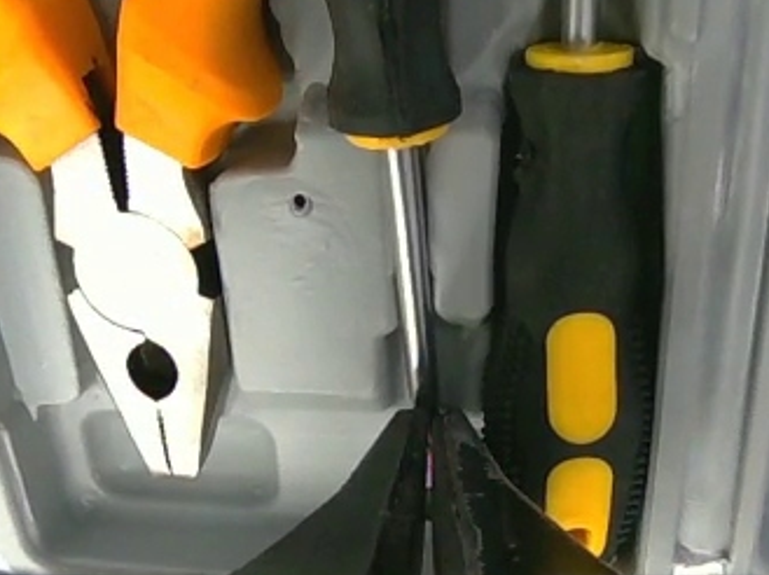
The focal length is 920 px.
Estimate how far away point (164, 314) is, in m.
0.141
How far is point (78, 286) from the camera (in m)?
0.145
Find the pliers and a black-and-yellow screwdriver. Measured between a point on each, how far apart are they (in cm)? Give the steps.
Pliers: at (122, 129), depth ≈ 12.6 cm
Black-and-yellow screwdriver: at (569, 386), depth ≈ 12.8 cm
Gap across the image ≈ 7.1 cm
Depth gap = 12.8 - 12.6 = 0.2 cm
Straight-line distance = √(gap across the image² + depth gap²) = √(7.1² + 0.2²) = 7.1 cm
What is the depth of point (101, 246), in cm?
13.7
